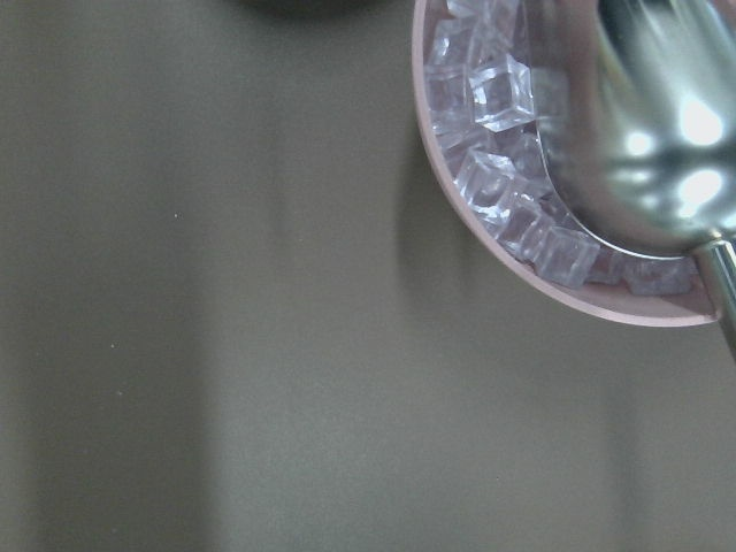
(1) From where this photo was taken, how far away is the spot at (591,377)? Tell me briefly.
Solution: The camera sees the spot at (591,377) at a depth of 30.4 centimeters.
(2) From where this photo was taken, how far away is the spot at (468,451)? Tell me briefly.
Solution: The camera sees the spot at (468,451) at a depth of 30.0 centimeters.
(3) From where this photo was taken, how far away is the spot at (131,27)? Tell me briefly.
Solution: The camera sees the spot at (131,27) at a depth of 26.7 centimeters.
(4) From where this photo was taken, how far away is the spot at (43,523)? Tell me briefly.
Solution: The camera sees the spot at (43,523) at a depth of 28.1 centimeters.
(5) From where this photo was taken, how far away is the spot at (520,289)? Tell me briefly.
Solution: The camera sees the spot at (520,289) at a depth of 29.6 centimeters.
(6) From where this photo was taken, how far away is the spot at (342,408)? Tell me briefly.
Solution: The camera sees the spot at (342,408) at a depth of 29.1 centimeters.
